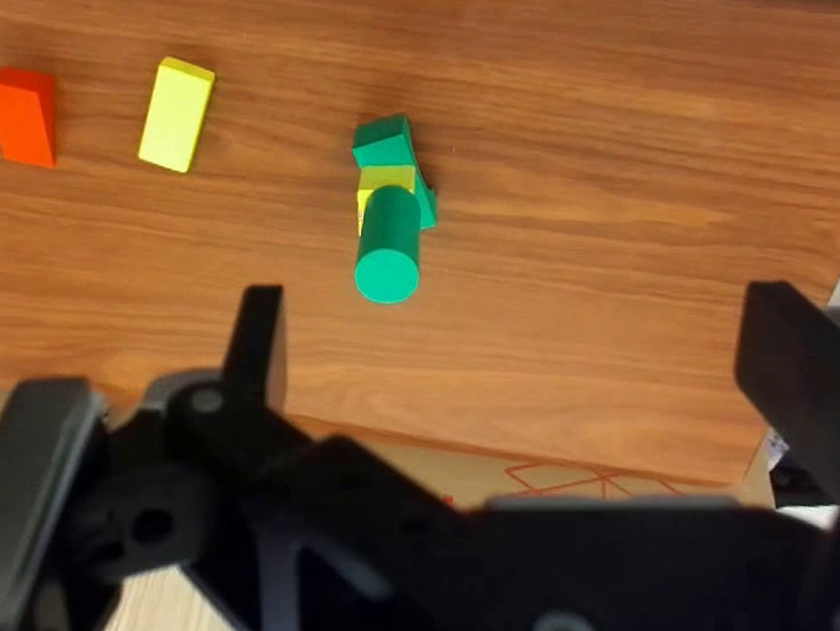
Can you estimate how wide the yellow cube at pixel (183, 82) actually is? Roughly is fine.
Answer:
0.03 meters.
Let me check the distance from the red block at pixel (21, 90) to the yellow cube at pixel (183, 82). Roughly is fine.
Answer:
0.09 meters.
